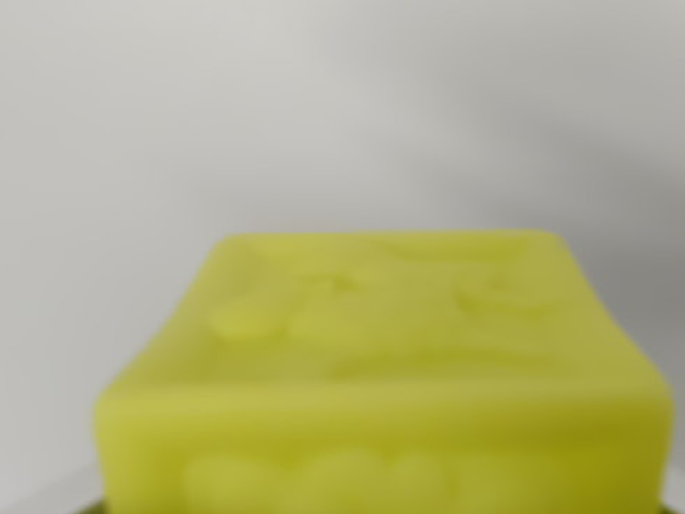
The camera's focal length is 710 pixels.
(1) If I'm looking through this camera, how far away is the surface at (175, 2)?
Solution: 25.5 centimeters
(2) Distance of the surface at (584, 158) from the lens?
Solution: 26.4 centimeters
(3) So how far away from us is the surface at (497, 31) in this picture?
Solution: 25.2 centimeters
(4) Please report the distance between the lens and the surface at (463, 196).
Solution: 27.2 centimeters
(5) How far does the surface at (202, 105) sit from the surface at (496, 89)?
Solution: 10.8 centimeters
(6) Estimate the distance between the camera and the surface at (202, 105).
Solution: 26.6 centimeters
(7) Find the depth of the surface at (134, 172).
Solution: 27.5 centimeters
